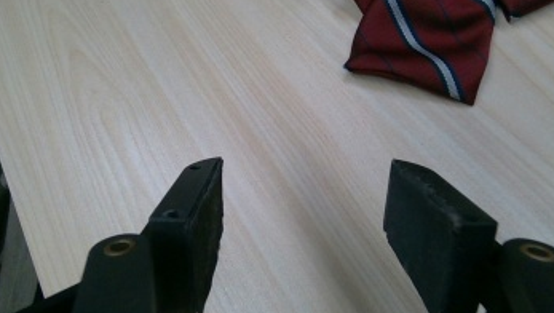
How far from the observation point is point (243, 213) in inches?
6.50

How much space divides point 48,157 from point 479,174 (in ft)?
0.737

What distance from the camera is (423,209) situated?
0.260 ft

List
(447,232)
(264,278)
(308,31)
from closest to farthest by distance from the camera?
(447,232), (264,278), (308,31)

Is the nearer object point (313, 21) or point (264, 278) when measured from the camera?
point (264, 278)

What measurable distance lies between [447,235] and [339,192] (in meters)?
0.089

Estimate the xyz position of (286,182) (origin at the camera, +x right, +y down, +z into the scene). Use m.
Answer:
(0.004, 0.013, 0.165)

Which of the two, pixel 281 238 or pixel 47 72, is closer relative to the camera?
pixel 281 238

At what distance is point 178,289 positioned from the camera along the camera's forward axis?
0.073m

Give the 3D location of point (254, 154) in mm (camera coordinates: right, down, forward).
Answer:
(-11, -1, 172)

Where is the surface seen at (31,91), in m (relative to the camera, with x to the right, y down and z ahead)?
(-0.155, -0.041, 0.215)

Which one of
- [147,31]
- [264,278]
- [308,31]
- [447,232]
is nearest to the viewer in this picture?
[447,232]

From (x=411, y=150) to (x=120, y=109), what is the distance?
157 mm

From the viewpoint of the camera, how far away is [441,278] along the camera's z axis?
0.072 m

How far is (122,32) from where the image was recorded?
0.213 m

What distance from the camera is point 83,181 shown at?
0.188 meters

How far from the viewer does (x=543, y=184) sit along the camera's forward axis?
0.469ft

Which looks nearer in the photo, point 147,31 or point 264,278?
point 264,278

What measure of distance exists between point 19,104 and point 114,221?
10.9 centimetres

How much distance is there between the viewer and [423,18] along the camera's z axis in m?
0.165

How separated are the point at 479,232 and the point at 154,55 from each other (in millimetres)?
191

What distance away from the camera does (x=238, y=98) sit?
7.21 inches

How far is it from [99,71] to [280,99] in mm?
116
